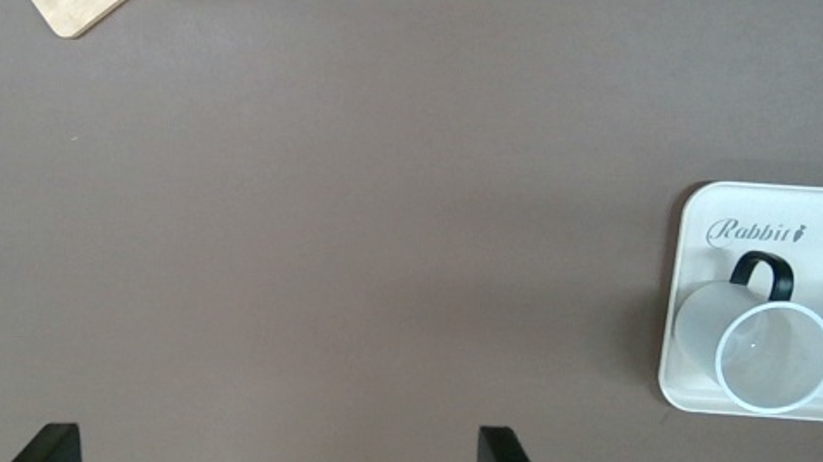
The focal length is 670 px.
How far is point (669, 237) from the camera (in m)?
0.62
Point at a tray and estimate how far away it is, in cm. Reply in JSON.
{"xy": [818, 227], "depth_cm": 61.0}
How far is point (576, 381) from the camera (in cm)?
64.6
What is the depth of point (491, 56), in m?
0.60
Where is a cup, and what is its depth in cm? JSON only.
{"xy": [763, 348], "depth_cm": 60.7}
